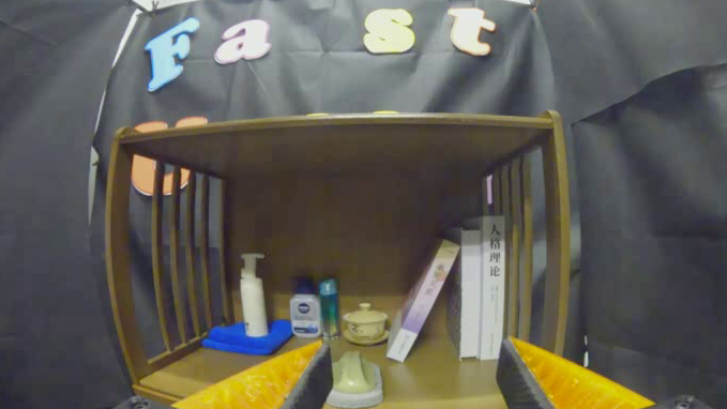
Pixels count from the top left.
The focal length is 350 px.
the worktop located at (430, 393)/the spot at (524, 50) farther from lens = spot at (524, 50)
depth of the spot at (399, 311) (millimetres) = 631
the spot at (193, 122) distance to camera (millimetres) = 1111
Euclidean distance the worktop located at (430, 393) to the spot at (568, 381) (millimetres) = 368
